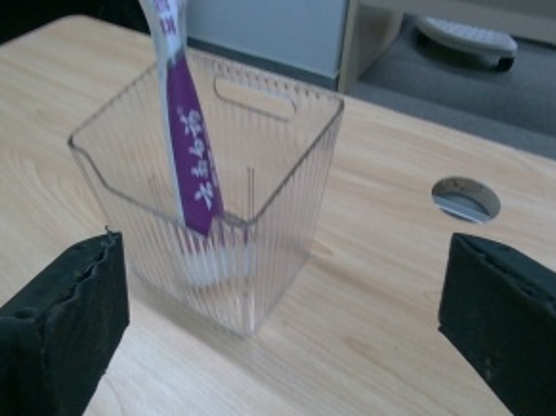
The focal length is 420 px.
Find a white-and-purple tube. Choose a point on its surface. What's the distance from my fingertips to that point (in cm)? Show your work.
Where the fingertips would meet: pixel (282, 260), depth ~ 11.2 cm
White-and-purple tube: pixel (195, 180), depth ~ 22.7 cm
Ahead = object depth - fingertip depth = 22.7 - 11.2 = 11.5 cm
Right of the fingertips ~ -3.8 cm
Down from the fingertips ~ -3.6 cm
Straight-line distance = sqrt(ahead**2 + right**2 + down**2) = sqrt(11.5**2 + (-3.8)**2 + (-3.6)**2) = 12.6 cm
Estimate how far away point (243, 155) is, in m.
0.264
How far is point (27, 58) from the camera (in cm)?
48.8
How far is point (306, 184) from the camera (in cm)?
20.0
